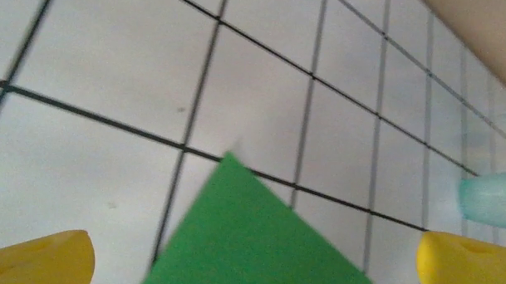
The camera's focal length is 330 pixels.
If the picture stays fixed, which way must the frame move to put the pale teal translucent cup at [488, 196] in the centre, right or left? Format: JSON
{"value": "right"}
Would the pale teal translucent cup at [488, 196] sit on the right once the photo is rotated through 180 degrees? Format: JSON
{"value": "no"}
